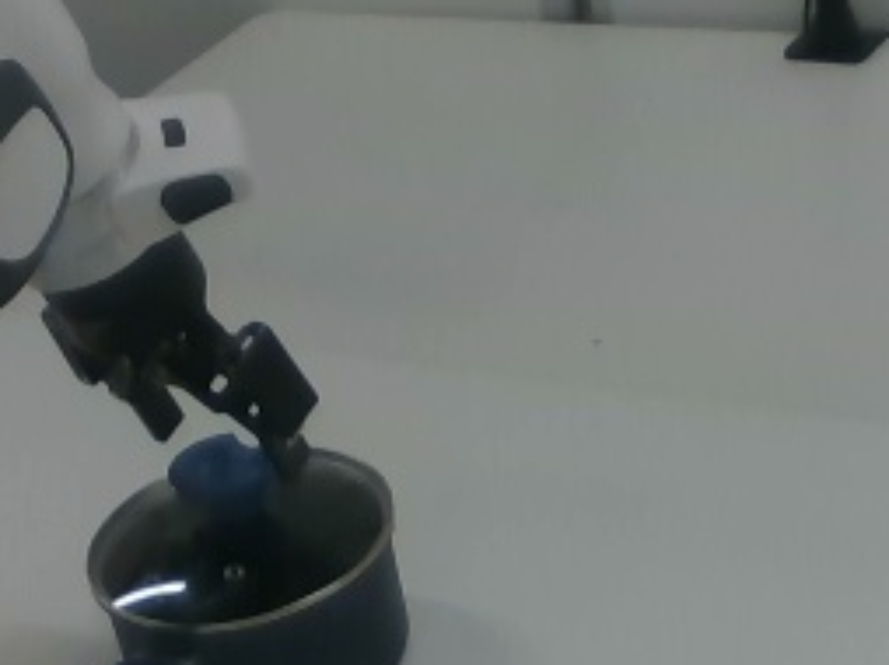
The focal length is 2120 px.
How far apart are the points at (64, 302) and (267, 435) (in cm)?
12.8
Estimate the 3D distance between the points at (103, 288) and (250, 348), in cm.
7.7
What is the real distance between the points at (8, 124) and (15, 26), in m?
0.05
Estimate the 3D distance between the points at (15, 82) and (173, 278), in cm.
15.7
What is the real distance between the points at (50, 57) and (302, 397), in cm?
22.6
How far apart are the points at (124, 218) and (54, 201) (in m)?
0.07
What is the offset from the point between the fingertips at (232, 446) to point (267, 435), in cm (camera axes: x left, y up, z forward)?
-2.6, 0.4, -6.4
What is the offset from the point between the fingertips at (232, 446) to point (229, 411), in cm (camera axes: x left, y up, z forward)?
-0.8, 1.6, -7.2
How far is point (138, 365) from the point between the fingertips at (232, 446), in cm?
7.8
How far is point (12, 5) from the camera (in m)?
0.90
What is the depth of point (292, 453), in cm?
110.2
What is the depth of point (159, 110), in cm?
100.6
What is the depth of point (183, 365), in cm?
106.7
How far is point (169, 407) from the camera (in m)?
1.17
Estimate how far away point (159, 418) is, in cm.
116.0
